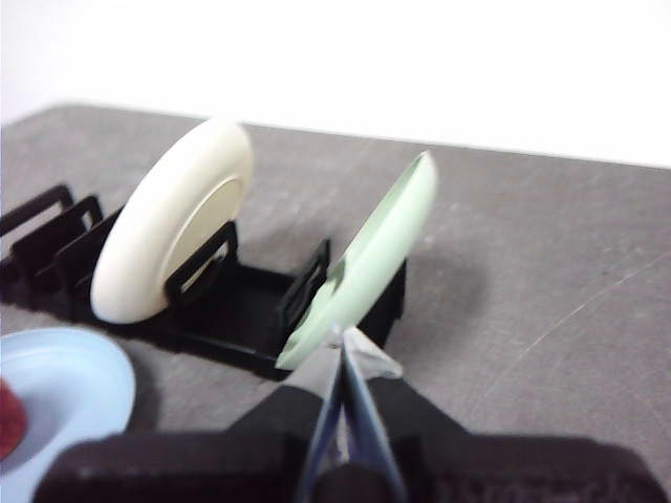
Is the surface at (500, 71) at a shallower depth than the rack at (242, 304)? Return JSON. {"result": false}
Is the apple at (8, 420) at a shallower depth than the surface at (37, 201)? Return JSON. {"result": true}
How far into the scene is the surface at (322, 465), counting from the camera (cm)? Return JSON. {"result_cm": 9.7}
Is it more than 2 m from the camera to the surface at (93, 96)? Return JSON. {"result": false}
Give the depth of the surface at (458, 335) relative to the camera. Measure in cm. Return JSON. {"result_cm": 43.1}
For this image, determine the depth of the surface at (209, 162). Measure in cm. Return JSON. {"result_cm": 35.4}
